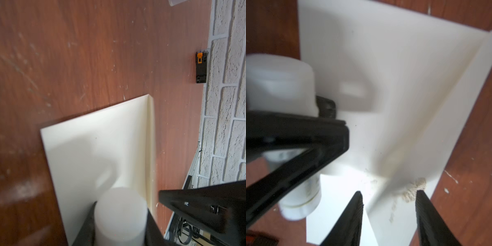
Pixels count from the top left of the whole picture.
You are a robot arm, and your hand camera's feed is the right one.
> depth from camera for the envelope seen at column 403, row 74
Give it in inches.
3.1 inches.
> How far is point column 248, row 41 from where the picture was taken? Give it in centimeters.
9.3 centimeters.
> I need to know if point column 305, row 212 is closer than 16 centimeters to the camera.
Yes.
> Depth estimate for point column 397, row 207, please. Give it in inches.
5.0 inches.
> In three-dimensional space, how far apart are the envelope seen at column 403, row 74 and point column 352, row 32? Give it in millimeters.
35 millimeters.
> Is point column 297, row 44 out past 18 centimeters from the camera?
No.
